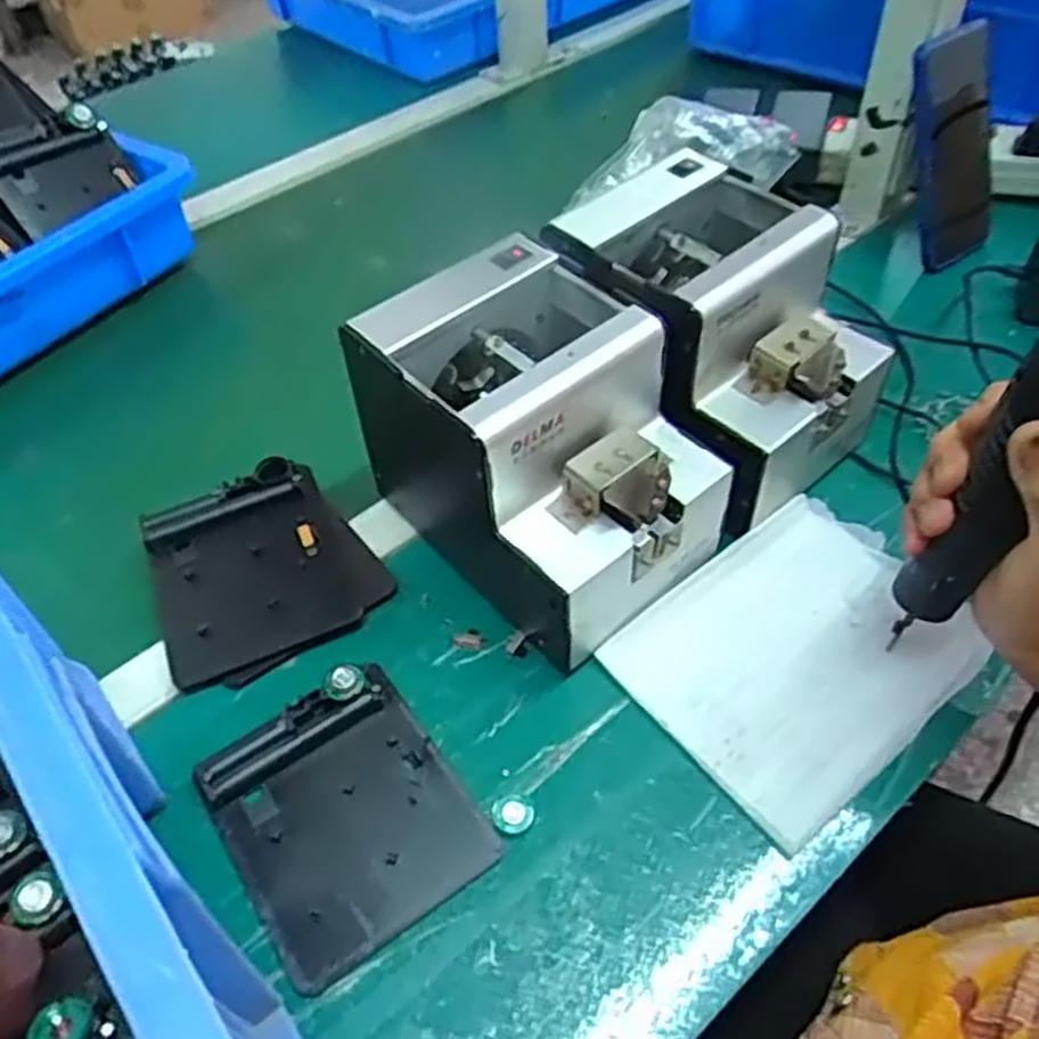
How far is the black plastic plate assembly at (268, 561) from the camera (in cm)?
53.4
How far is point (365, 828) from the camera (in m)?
0.43
